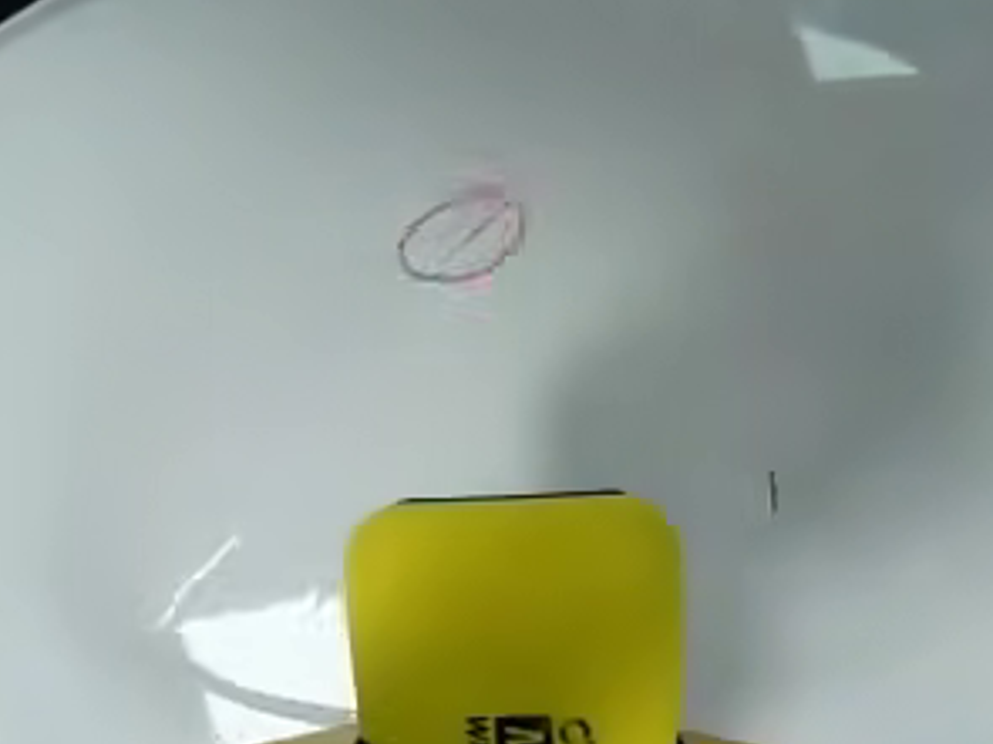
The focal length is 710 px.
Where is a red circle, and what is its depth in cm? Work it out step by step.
Pixel: (462, 237)
Edges: (412, 278), (512, 199)
Size in pixels = √((512 - 412)² + (278 - 199)²) = 127 px
True size ≈ 3.4 cm
Distance = focal length · true size / size in pixels = 710 · 3.4 / 127 = 19.0 cm
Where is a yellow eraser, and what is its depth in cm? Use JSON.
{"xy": [513, 658], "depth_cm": 9.4}
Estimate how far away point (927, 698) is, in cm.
17.9
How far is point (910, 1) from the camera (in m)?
0.178
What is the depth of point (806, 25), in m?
0.180
